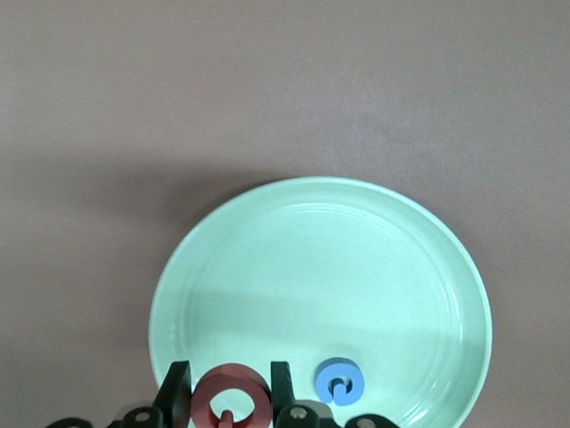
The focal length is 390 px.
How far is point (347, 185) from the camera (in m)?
0.209
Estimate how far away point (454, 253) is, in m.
0.215
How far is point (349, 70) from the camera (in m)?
0.220
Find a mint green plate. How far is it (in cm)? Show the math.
Pixel: (307, 271)
Endpoints: (169, 261), (490, 337)
Apparent size = √((490 − 169)² + (337 − 261)²) = 330 px
True size ≈ 18.6 cm
Distance = focal length × true size ÷ apparent size = 390 × 18.6 ÷ 330 = 22.0 cm
